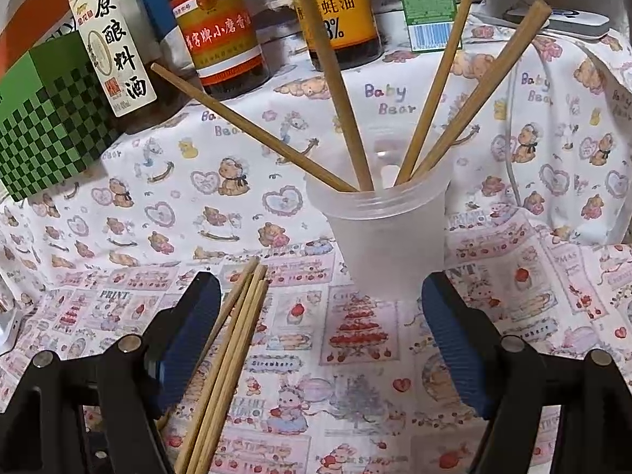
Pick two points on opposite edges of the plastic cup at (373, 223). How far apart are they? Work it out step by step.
Actual size ≈ 12.9 cm
Edge pixels: (367, 295), (383, 127)
Size in pixels = √((383 − 367)² + (295 − 127)²) = 169 px
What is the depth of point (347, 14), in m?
0.221
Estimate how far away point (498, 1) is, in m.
0.263
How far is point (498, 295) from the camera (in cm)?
20.5
